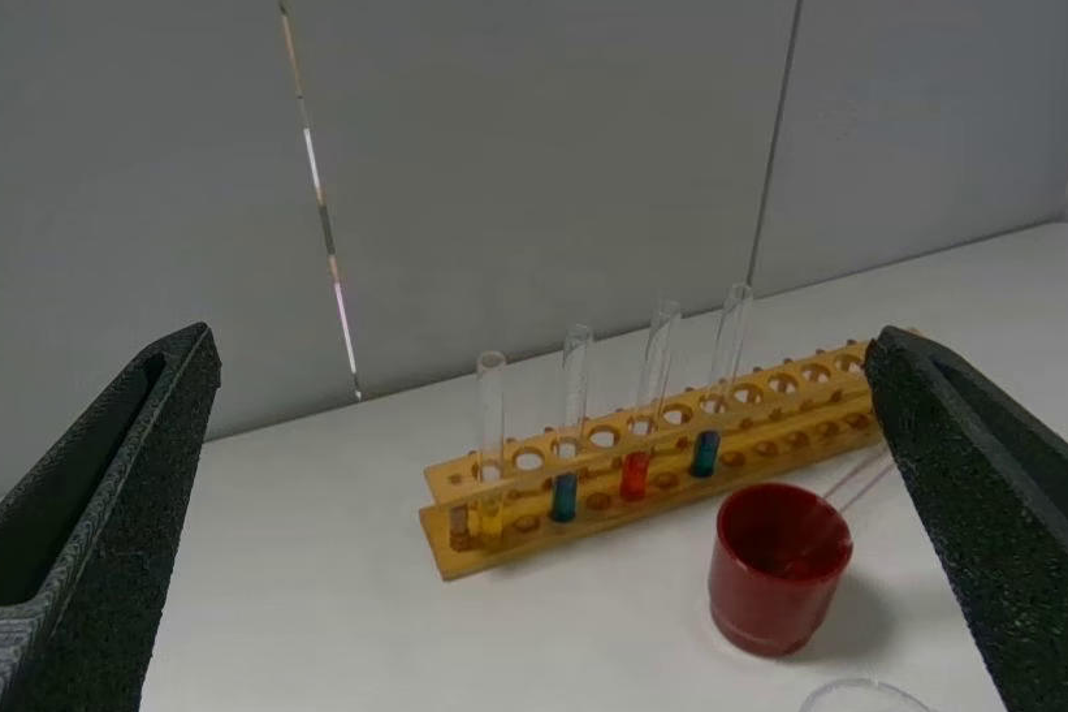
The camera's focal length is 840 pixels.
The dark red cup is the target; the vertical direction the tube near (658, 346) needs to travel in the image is down.
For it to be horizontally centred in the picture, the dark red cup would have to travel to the left.
